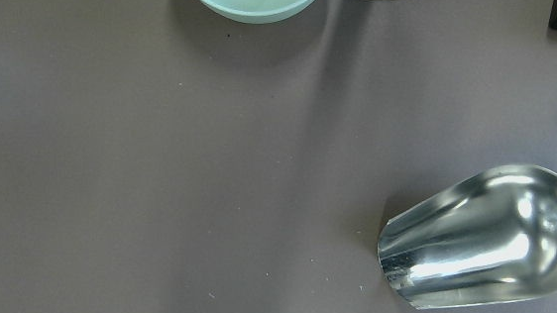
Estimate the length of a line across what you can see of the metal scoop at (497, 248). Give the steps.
True span ~ 10.1 cm
Edges: (490, 169), (502, 302)
Span in the image = sqrt((502 - 490)**2 + (302 - 169)**2) = 134 px
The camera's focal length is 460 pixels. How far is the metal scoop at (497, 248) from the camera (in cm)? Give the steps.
Depth = focal length * true span / span in the image = 460 * 10.1 / 134 = 34.7 cm
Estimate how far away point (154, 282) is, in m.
0.365
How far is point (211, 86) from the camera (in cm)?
38.5
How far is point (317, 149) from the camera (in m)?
0.377
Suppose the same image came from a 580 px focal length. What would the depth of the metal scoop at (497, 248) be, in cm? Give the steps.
Depth = focal length * true span / span in the image = 580 * 10.1 / 134 = 43.7 cm
